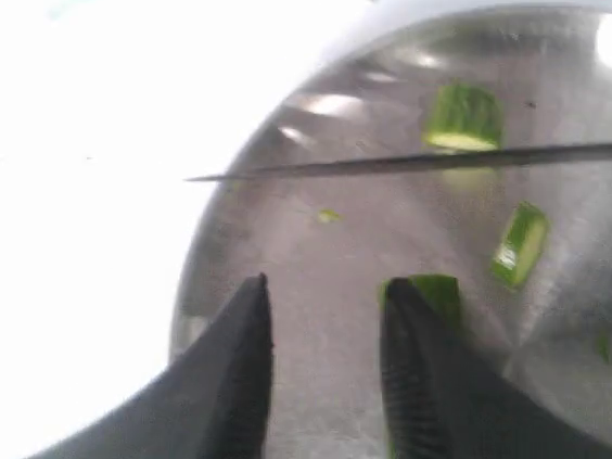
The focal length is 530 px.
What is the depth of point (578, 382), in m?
0.181
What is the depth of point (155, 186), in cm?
25.8
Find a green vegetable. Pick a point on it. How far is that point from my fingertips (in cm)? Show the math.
Where the fingertips would meet: pixel (326, 316), depth ~ 12.0 cm
Green vegetable: pixel (514, 258), depth ~ 19.8 cm
Forward = object depth - fingertip depth = 19.8 - 12.0 = 7.8 cm
Right of the fingertips ~ 7.0 cm
Down from the fingertips ~ -0.1 cm
Distance = sqrt(forward**2 + right**2 + down**2) = sqrt(7.8**2 + 7.0**2 + (-0.1)**2) = 10.5 cm
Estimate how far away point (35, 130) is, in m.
0.294
